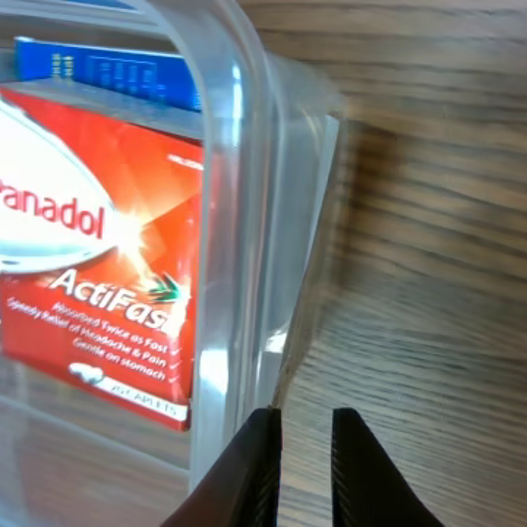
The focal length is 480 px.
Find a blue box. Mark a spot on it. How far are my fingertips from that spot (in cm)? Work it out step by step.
Where the fingertips would meet: pixel (296, 435), depth ~ 9.5 cm
Blue box: pixel (104, 66), depth ~ 14.0 cm
Forward = object depth - fingertip depth = 14.0 - 9.5 = 4.5 cm
Right of the fingertips ~ -5.7 cm
Down from the fingertips ~ -9.3 cm
Distance = sqrt(forward**2 + right**2 + down**2) = sqrt(4.5**2 + (-5.7)**2 + (-9.3)**2) = 11.8 cm
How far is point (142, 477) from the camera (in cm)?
25.5
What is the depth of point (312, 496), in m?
0.218
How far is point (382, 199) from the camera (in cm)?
16.4
